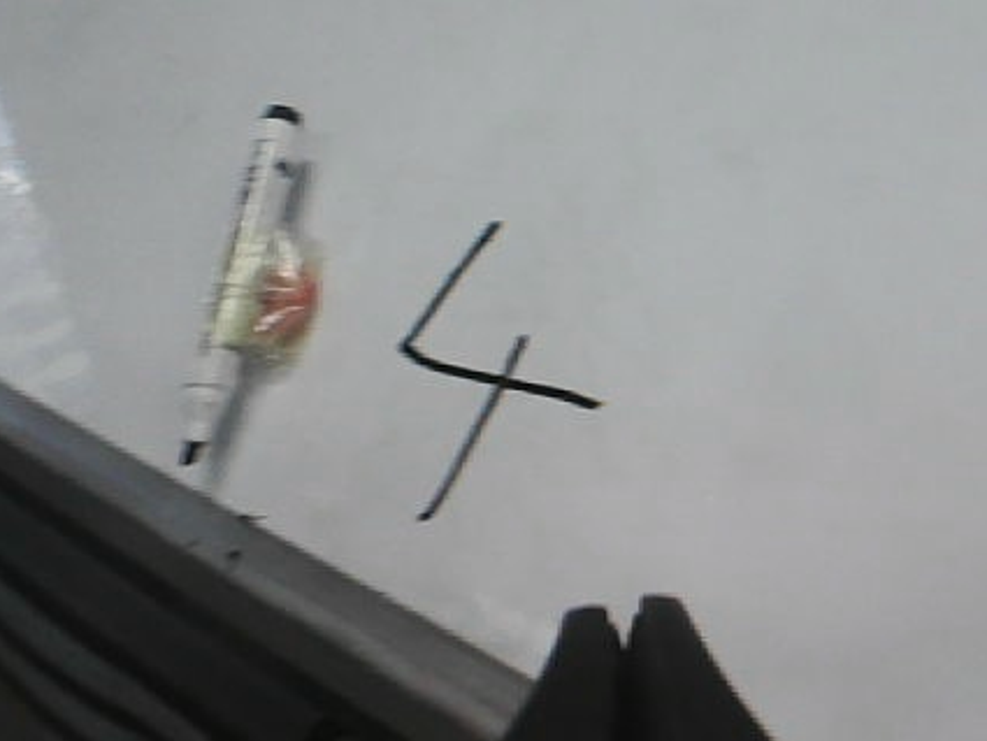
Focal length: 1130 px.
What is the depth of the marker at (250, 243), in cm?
39.7
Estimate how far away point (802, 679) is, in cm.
26.6
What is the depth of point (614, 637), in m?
0.105
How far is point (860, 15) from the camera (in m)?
0.325
